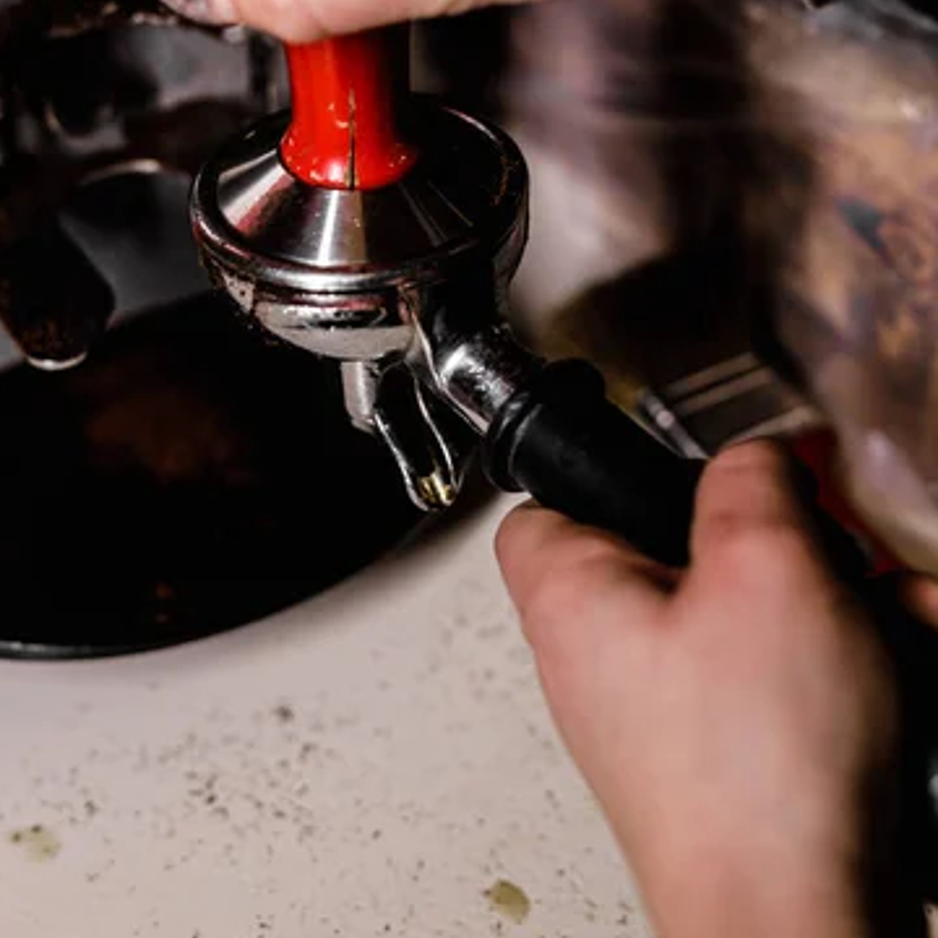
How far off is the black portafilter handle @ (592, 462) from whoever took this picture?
487mm

